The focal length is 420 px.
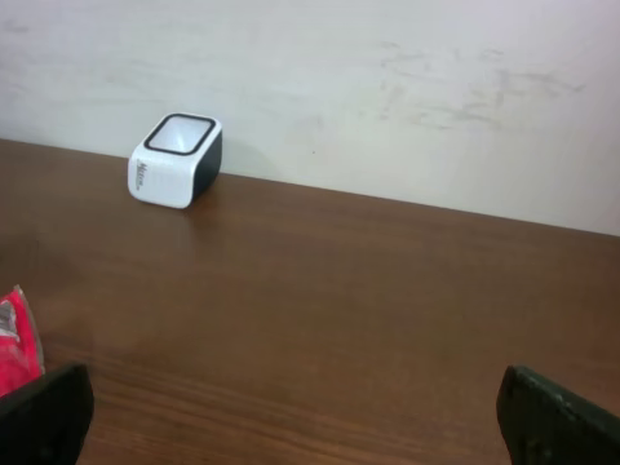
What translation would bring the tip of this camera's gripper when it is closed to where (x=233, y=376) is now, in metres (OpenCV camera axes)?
(-0.053, 0.072, 0.213)

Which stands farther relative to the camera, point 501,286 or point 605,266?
point 605,266

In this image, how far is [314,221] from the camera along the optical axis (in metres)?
0.540

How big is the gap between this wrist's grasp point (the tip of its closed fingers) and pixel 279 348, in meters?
0.251

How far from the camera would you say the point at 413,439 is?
11.03 inches

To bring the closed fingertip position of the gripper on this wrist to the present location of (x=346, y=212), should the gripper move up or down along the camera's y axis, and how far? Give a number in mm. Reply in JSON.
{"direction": "up", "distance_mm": 62}

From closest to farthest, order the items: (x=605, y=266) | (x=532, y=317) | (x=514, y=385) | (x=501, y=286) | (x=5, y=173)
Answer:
(x=514, y=385) → (x=532, y=317) → (x=501, y=286) → (x=605, y=266) → (x=5, y=173)

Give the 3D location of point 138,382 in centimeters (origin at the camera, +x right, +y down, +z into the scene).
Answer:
(-12.2, 10.7, 29.2)

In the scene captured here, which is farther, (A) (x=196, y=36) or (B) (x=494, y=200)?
(B) (x=494, y=200)

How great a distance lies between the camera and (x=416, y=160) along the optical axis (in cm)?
59.3

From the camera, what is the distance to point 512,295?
1.456 feet

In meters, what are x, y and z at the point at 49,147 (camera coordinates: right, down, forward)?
(-0.422, -0.137, 0.659)

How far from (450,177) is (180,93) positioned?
15.90 inches

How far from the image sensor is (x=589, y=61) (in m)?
0.504

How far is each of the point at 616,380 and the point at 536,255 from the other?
0.200 meters

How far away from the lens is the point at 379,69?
1.778 feet

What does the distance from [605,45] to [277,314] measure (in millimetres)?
487

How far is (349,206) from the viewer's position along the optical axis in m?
0.591

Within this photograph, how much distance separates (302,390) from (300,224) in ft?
0.843

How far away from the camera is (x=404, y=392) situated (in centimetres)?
31.5

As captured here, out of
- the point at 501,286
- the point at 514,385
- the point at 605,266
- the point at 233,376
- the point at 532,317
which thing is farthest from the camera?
the point at 605,266

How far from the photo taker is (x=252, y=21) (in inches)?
21.15

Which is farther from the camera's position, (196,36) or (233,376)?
(196,36)

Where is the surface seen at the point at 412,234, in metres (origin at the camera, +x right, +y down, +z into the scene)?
(0.130, 0.002, 0.538)

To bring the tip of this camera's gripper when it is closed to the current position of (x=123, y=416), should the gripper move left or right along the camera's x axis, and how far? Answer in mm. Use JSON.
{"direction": "left", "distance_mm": 118}

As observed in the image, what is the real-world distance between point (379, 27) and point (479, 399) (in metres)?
0.431

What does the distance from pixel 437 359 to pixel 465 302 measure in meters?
0.096
